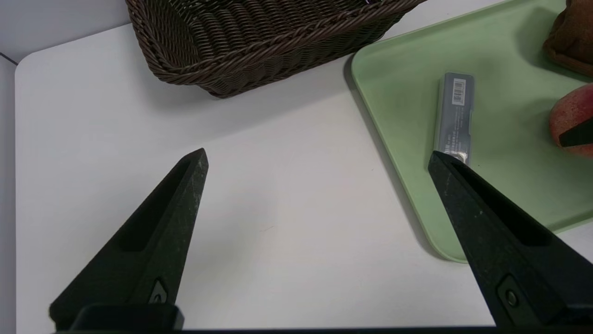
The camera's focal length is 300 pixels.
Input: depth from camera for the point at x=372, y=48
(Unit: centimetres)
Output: approx. 36.9 centimetres
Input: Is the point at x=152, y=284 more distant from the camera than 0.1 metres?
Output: no
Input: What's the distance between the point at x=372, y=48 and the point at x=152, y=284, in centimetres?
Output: approx. 36.9 centimetres
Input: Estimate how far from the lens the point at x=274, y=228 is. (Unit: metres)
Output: approx. 0.318 metres
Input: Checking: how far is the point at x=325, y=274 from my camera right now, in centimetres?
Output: approx. 30.0 centimetres
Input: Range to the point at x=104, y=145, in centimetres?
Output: approx. 36.7 centimetres
